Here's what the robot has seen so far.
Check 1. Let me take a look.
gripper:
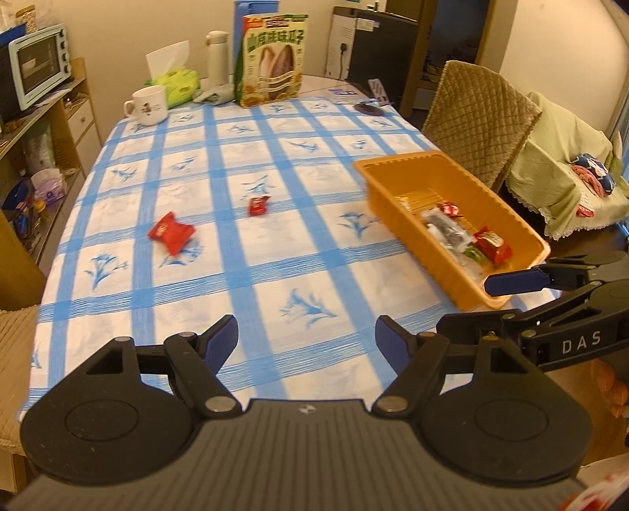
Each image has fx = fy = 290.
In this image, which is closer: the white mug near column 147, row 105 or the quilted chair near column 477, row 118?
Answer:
white mug
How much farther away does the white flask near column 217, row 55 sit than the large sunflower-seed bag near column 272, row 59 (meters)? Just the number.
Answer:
0.099
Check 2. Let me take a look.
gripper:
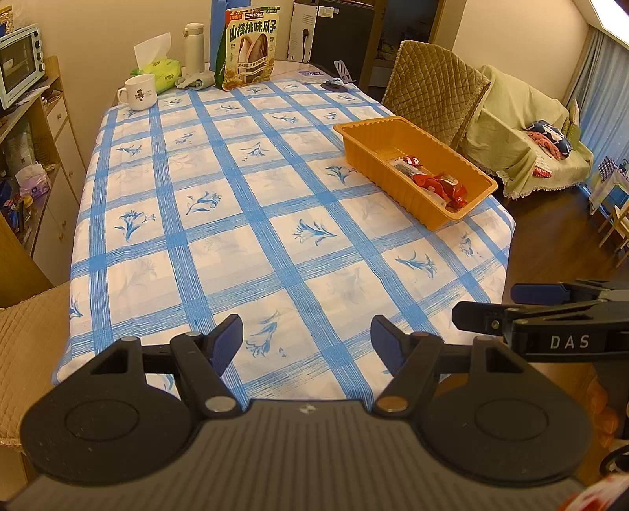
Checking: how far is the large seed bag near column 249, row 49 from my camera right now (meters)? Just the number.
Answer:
0.669
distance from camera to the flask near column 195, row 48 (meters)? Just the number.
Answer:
0.742
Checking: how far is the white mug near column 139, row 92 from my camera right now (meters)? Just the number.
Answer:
0.570
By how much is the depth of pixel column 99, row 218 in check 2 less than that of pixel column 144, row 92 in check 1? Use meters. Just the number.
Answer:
0.186
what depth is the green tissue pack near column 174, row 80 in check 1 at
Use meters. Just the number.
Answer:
0.635
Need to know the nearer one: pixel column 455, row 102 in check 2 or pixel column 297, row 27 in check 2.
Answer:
pixel column 455, row 102 in check 2
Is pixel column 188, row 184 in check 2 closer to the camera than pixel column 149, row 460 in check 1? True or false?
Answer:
False
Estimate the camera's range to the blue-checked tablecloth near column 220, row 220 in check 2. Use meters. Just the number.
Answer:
0.397
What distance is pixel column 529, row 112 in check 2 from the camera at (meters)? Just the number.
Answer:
2.055
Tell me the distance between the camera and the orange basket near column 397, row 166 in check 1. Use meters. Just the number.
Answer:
0.435
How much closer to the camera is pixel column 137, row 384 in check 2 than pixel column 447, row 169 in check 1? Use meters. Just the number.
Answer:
0.406
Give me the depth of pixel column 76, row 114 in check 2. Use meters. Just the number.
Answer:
1.045
